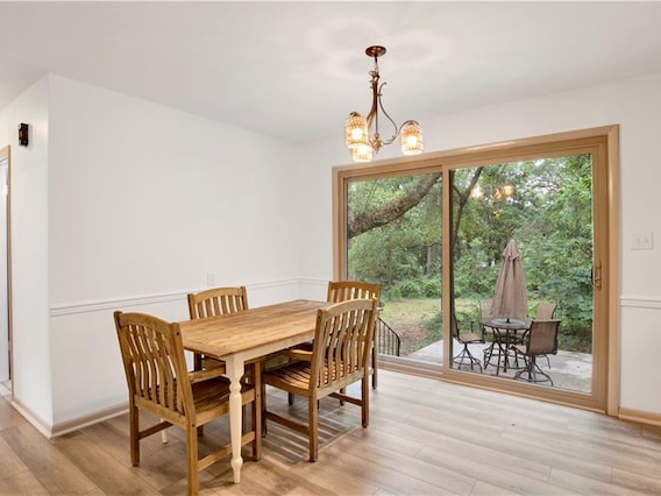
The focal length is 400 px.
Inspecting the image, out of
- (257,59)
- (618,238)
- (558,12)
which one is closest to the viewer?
(558,12)

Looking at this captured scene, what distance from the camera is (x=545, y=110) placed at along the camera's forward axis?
10.2ft

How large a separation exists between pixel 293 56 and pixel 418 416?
101 inches

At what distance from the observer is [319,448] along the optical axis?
241cm

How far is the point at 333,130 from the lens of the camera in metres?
4.02

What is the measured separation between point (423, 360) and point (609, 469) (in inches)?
68.2

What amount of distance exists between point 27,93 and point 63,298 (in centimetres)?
151

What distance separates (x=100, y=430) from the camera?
8.64 ft

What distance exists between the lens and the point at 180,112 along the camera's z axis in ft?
10.9

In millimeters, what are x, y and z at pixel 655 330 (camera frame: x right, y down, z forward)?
(2202, 555, 2756)

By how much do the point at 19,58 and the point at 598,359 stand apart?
172 inches

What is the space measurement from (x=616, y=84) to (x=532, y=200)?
952mm

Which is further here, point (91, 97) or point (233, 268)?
point (233, 268)

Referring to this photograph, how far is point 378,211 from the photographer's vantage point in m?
4.13

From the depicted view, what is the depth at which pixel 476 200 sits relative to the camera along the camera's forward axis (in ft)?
11.6

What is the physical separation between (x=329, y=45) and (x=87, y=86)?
1.76m

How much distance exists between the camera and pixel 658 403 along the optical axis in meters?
2.75

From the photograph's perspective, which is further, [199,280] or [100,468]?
[199,280]

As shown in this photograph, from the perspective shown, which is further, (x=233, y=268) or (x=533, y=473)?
(x=233, y=268)

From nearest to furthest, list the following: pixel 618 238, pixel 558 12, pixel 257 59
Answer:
pixel 558 12 → pixel 257 59 → pixel 618 238

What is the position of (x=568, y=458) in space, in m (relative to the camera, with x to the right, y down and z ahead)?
(1.37, 1.21, 2.33)

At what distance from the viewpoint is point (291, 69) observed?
2554mm

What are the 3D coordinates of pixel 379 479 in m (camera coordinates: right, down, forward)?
(0.26, 1.23, 2.12)
